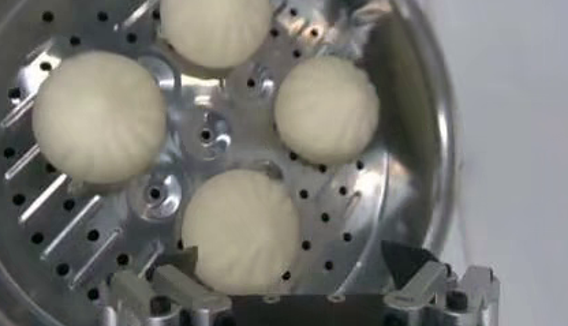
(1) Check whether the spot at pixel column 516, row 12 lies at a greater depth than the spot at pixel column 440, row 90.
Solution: yep
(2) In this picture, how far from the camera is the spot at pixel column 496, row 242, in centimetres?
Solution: 49.8 centimeters
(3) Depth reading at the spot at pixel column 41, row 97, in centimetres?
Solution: 23.2 centimeters
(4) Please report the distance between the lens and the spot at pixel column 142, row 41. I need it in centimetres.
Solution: 29.8 centimeters
